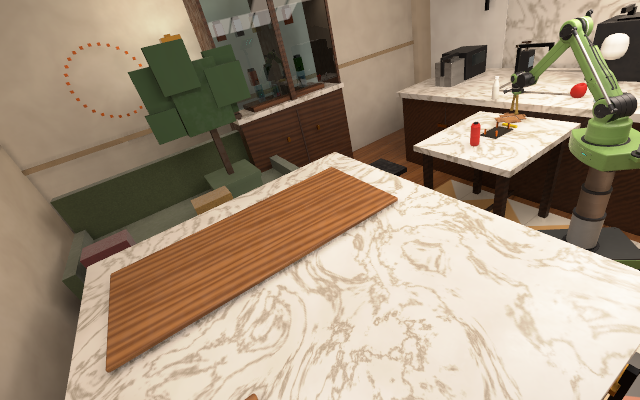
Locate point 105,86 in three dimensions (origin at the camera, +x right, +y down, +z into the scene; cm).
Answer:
(-210.2, -111.2, 288.2)

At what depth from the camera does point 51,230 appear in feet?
9.01

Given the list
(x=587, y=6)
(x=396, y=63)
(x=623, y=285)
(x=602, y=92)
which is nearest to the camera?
(x=623, y=285)

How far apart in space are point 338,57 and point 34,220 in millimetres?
3810

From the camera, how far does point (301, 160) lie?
11.611ft

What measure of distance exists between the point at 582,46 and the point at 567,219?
1.61m

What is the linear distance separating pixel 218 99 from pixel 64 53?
1.48 m

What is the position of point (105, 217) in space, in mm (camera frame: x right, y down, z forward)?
(-2049, 167, 2809)

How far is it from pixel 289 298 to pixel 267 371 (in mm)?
322

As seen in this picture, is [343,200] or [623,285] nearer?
[623,285]

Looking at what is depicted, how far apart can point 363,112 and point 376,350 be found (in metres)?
4.11

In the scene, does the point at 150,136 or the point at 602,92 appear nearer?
the point at 602,92

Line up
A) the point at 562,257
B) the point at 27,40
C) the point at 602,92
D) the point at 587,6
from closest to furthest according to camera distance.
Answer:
the point at 562,257, the point at 602,92, the point at 27,40, the point at 587,6

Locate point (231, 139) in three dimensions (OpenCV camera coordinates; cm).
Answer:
(-95.7, -65.4, 318.0)

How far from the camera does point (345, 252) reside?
59.34 inches

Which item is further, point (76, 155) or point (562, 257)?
point (76, 155)

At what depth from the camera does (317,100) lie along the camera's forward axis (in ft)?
11.06

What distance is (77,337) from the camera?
4.618 ft

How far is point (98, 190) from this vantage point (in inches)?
106.43

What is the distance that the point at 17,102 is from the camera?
8.543ft

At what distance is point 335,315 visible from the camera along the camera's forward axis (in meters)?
1.21

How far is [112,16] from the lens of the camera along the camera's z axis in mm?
2734

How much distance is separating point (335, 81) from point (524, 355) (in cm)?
321.4
